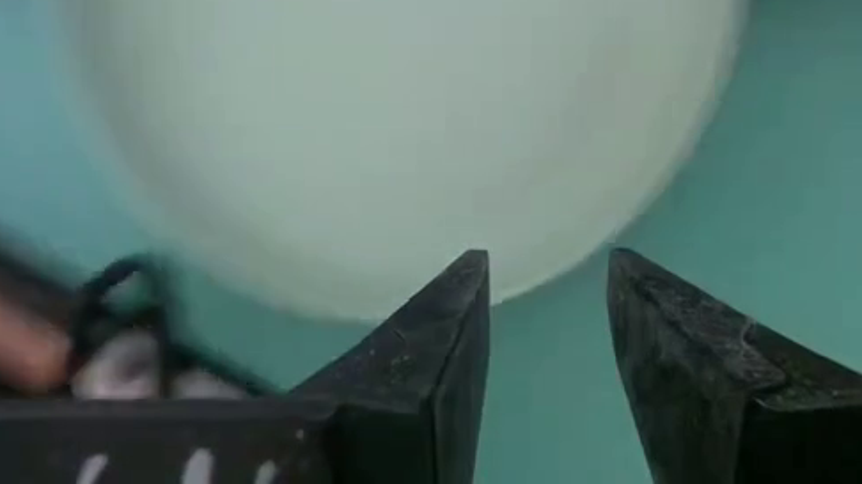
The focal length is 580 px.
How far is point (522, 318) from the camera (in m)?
0.178
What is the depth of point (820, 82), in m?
0.164
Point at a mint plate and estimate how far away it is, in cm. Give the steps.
Position in the image: (396, 59)
Opposite edges: (80, 83), (724, 83)
Size in the image = 724 − 80 = 644 px
Physical size ≈ 19.9 cm
Distance from the camera = focal length × physical size ÷ size in the image = 580 × 19.9 ÷ 644 = 17.9 cm
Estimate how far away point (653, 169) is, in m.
0.170
